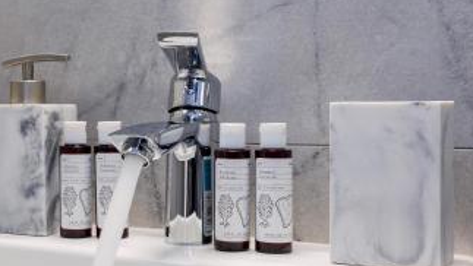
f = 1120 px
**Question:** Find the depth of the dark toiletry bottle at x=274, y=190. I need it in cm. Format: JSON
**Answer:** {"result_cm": 84.9}

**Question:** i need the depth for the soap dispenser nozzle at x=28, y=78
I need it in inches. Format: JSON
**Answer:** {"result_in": 37.4}

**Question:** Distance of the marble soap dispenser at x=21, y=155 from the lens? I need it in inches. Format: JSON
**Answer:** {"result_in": 36.6}

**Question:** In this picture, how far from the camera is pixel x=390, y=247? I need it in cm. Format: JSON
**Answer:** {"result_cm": 79.7}

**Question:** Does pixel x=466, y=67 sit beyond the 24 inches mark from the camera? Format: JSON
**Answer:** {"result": true}

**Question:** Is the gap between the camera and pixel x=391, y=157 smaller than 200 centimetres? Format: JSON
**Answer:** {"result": true}

